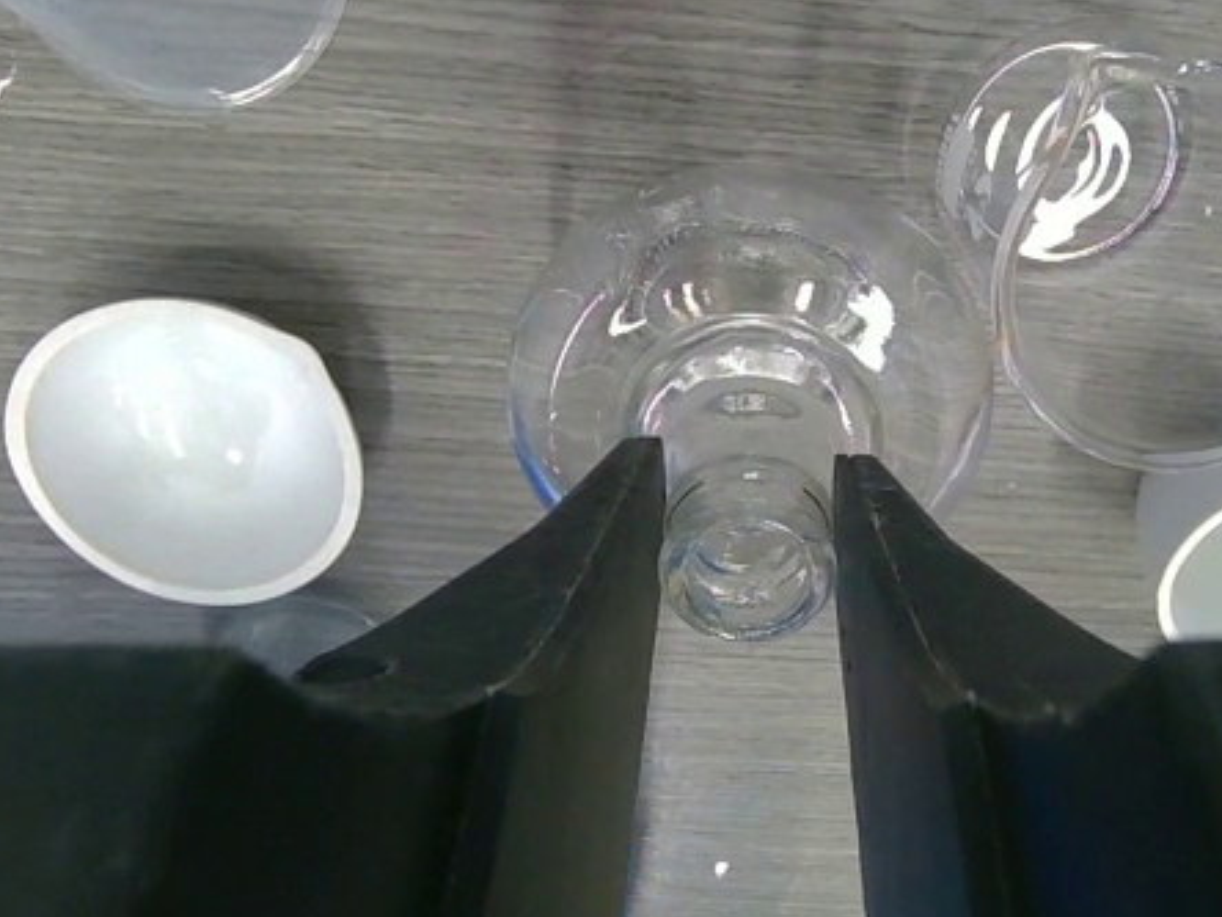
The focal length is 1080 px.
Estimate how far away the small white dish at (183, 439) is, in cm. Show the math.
Actual span ~ 6.5 cm
Opposite edges: (9, 452), (359, 452)
Span in the image = 359 - 9 = 350 px
Depth = focal length * actual span / span in the image = 1080 * 6.5 / 350 = 20.1 cm
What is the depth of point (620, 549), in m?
0.105
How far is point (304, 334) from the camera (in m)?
0.216
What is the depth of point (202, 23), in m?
0.191
